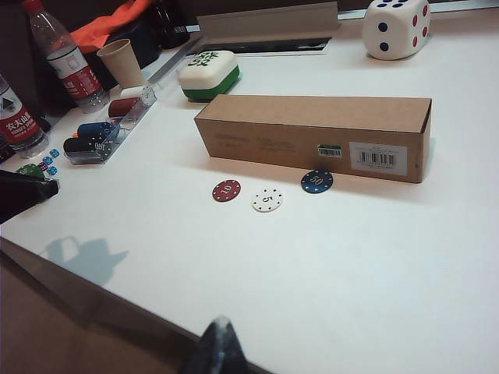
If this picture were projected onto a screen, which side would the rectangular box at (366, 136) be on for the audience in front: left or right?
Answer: Right.
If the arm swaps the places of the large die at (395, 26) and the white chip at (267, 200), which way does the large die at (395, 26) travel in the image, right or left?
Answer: Left.
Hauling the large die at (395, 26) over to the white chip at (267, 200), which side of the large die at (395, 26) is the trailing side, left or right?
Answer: Right.
